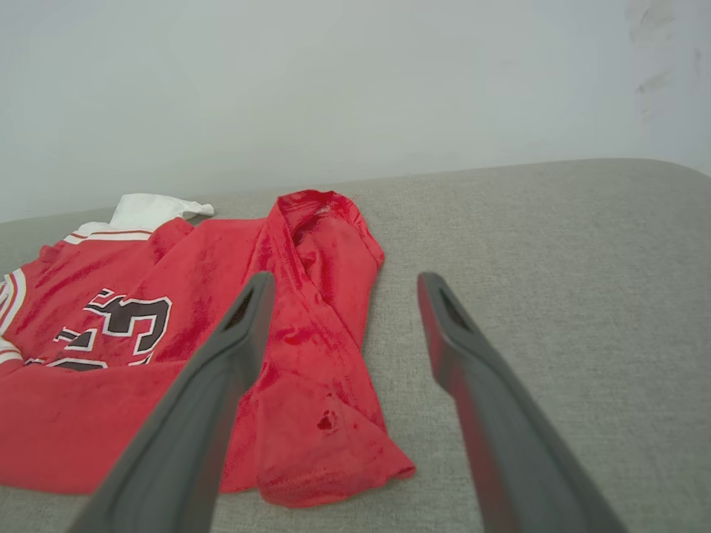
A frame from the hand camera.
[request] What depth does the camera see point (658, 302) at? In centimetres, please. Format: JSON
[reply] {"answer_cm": 24.1}
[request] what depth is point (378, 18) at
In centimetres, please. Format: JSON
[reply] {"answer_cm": 47.7}
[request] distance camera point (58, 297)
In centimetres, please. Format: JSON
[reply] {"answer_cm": 30.2}
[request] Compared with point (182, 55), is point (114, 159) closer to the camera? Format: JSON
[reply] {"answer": false}
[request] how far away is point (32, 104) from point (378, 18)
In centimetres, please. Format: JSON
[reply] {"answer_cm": 58.2}
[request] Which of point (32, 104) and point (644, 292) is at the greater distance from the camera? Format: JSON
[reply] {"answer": "point (32, 104)"}
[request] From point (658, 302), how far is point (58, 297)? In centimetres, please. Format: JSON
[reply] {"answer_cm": 46.3}
